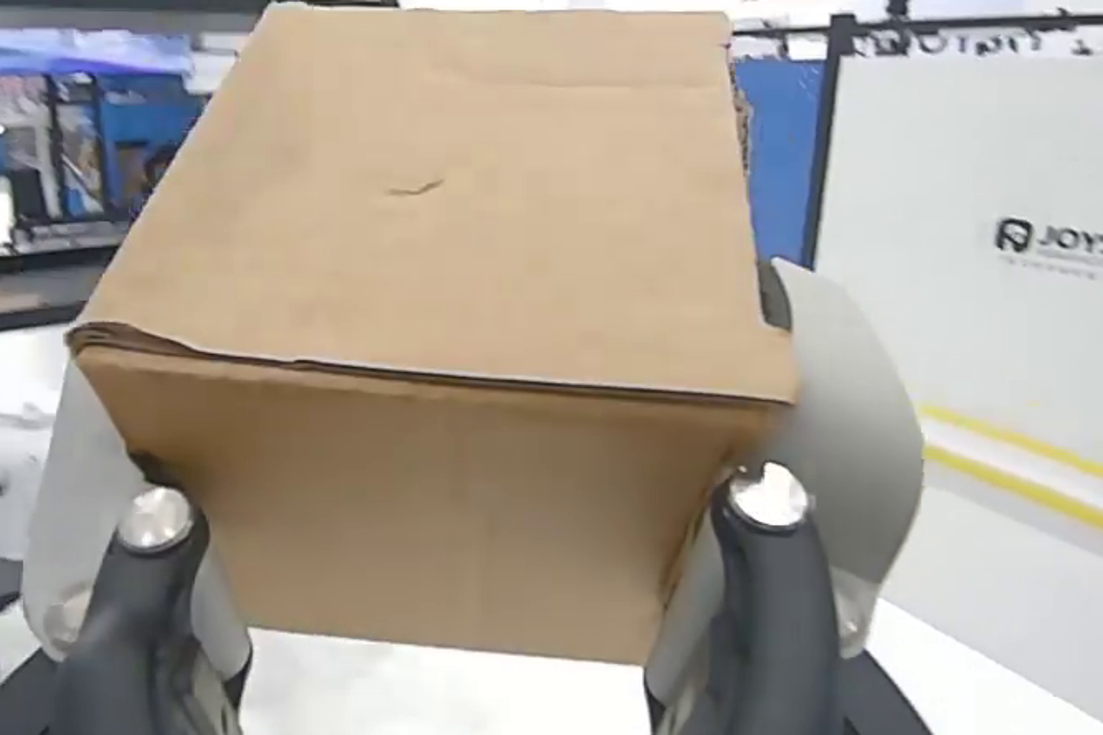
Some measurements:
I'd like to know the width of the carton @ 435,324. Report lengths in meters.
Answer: 0.078 m
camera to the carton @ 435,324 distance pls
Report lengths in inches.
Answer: Approximately 3.4 in.
